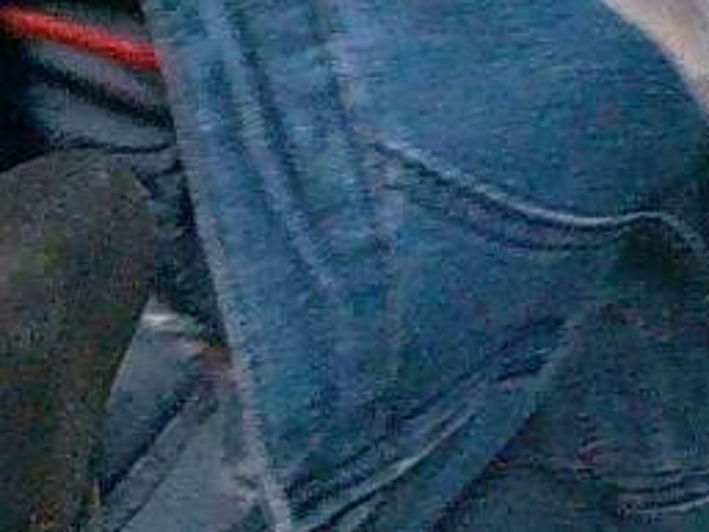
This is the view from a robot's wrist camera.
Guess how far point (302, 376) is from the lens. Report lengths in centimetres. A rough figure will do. Estimated at 20 centimetres.
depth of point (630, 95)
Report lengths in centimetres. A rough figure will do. Somewhere near 20 centimetres.
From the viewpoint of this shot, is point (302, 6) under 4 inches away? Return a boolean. false
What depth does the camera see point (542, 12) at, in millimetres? Somewhere near 193 millimetres.
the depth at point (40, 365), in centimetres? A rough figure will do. It's roughly 8 centimetres from the lens.
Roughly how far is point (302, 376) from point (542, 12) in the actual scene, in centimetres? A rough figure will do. About 8 centimetres.
